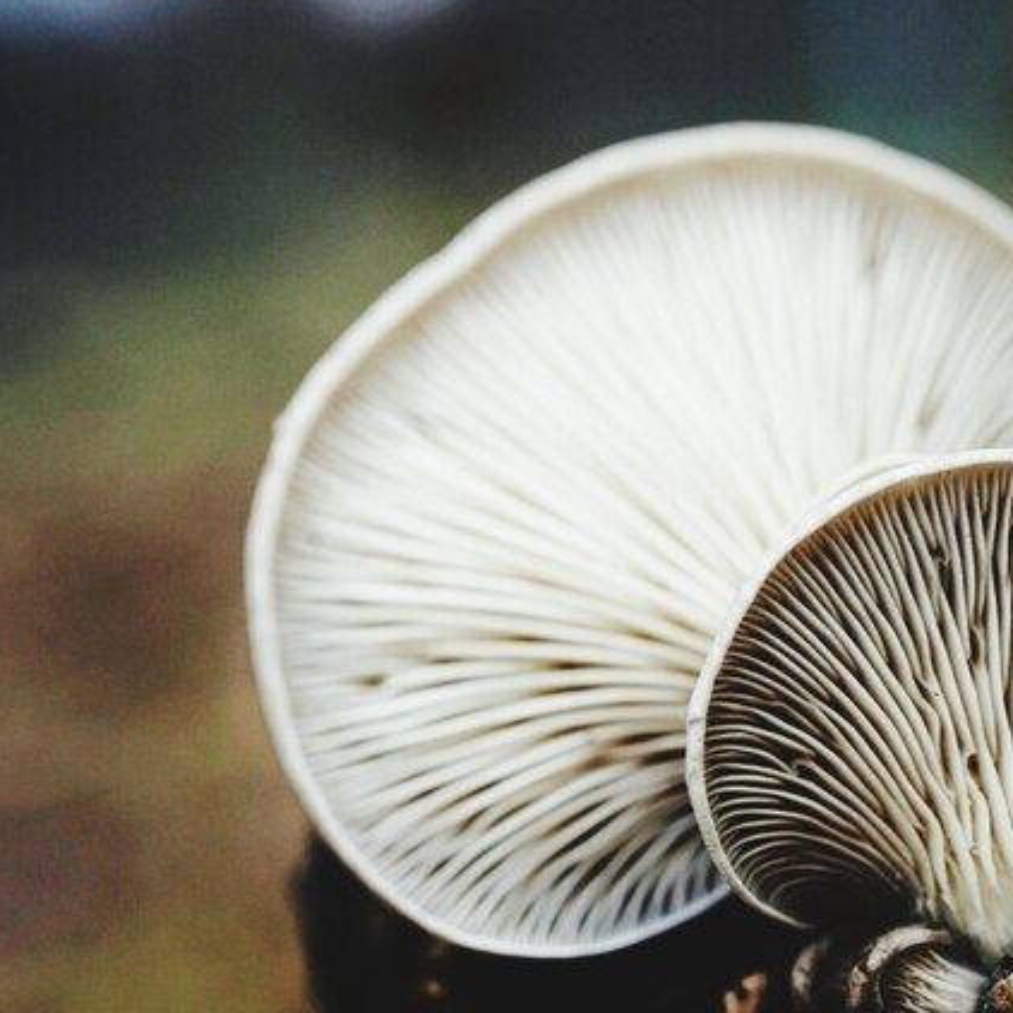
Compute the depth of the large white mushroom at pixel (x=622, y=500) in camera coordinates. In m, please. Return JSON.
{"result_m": 0.124}

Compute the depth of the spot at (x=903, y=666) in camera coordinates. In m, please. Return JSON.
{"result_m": 0.107}

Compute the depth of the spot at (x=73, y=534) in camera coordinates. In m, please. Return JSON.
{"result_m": 0.154}

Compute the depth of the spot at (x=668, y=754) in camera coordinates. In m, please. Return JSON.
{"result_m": 0.128}

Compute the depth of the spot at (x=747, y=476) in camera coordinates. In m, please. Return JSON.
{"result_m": 0.124}

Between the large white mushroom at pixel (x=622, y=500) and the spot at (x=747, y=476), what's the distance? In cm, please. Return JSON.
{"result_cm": 1.1}

